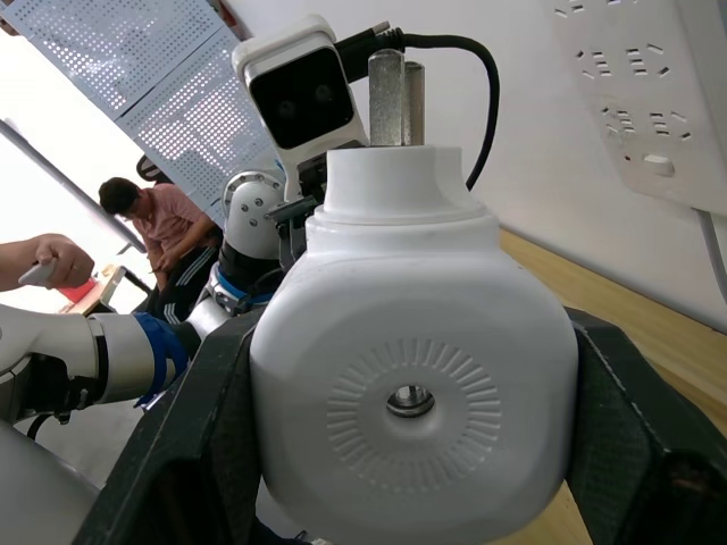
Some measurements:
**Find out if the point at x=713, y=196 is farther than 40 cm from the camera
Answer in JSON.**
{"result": false}

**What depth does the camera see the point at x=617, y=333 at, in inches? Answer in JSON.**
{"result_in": 3.0}

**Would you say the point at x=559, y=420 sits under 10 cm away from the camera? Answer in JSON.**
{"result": true}

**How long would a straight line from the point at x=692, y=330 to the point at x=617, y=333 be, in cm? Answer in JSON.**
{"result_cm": 40.6}

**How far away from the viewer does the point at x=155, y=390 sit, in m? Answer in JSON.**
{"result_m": 0.354}

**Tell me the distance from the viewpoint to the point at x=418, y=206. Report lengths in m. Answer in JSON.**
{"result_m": 0.075}

